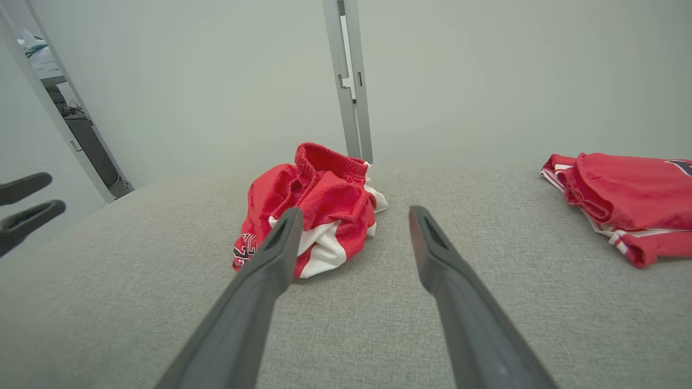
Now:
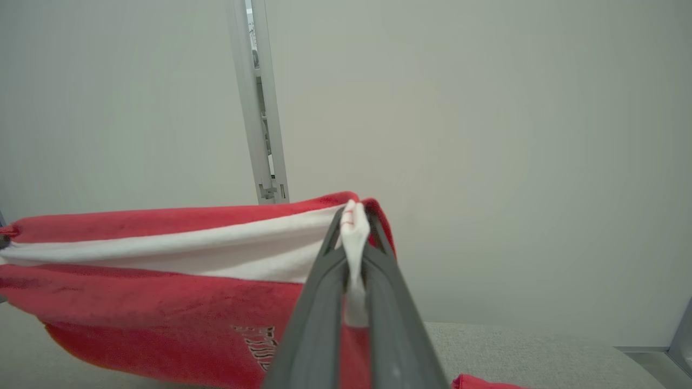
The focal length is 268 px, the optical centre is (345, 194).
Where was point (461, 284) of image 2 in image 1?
[528, 156]
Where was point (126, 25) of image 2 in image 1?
out of view
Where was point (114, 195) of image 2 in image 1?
[213, 102]
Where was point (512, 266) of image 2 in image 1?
[578, 135]
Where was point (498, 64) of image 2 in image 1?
out of view
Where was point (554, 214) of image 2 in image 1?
[624, 80]
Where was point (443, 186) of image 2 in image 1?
[520, 59]
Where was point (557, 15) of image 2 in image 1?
out of view
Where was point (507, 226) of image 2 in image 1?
[578, 95]
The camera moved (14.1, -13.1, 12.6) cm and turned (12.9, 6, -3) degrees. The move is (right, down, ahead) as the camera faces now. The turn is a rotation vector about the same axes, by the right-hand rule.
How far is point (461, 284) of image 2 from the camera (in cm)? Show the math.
Match in image 1: (528, 156)
Lens distortion: small
With the camera's turn undone = (528, 156) rotated by (-12.9, -6, 3) degrees = (489, 225)
Shift in y = 225 - 284 = -59 px
Pixels from centre = 225 - 194 = 31 px
Depth = (focal length · move down - pixels from centre · move ahead) / shift = (268 · (-13.1) - 31 · 12.6) / (-59) = (-3510.8 - 390.6) / (-59) = -3901.4 / (-59) = 66.1 cm
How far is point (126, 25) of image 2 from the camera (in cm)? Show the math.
Match in image 1: out of view, so can't triangulate
Depth ≈ 57.9 cm
